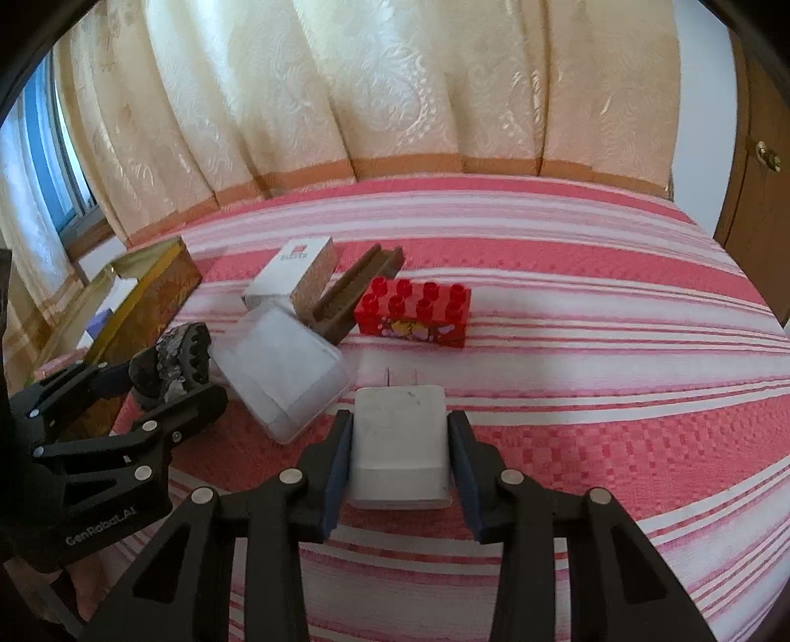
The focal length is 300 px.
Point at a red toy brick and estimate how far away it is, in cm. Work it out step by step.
Location: (414, 316)
Opposite edges: (359, 302), (468, 317)
Size in the image = sqrt((468 - 359)**2 + (317 - 302)**2) = 110 px
Actual size ~ 6.1 cm
Distance from the camera = focal length * actual size / size in the image = 300 * 6.1 / 110 = 16.6 cm
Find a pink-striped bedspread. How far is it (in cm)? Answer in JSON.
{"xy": [592, 316], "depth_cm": 17.0}
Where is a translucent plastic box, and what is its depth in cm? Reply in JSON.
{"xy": [281, 365], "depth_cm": 14.5}
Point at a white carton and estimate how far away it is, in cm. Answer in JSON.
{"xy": [292, 276], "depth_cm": 19.3}
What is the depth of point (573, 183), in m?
0.331
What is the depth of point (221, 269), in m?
0.274
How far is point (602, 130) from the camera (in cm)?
27.0
